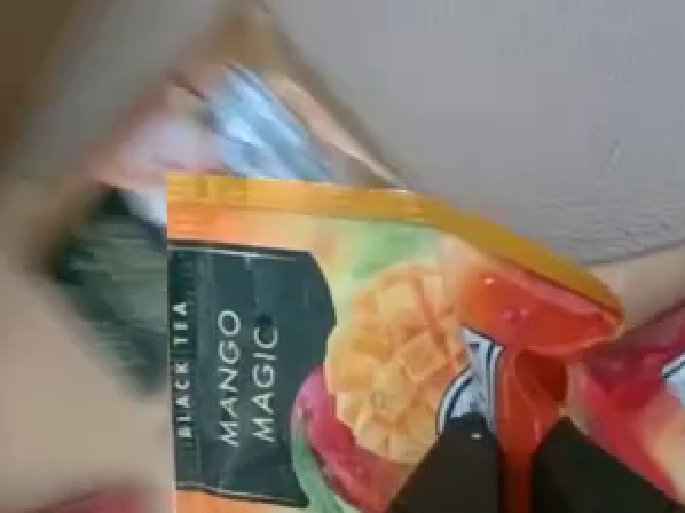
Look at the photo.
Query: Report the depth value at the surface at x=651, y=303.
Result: In this image, the depth of the surface at x=651, y=303 is roughly 0.153 metres.
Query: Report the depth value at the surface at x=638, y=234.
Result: In this image, the depth of the surface at x=638, y=234 is roughly 0.154 metres.
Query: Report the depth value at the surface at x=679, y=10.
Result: In this image, the depth of the surface at x=679, y=10 is roughly 0.154 metres.
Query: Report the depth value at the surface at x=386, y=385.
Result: In this image, the depth of the surface at x=386, y=385 is roughly 0.118 metres.
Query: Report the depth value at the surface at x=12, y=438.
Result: In this image, the depth of the surface at x=12, y=438 is roughly 0.180 metres.
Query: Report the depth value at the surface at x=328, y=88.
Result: In this image, the depth of the surface at x=328, y=88 is roughly 0.169 metres.
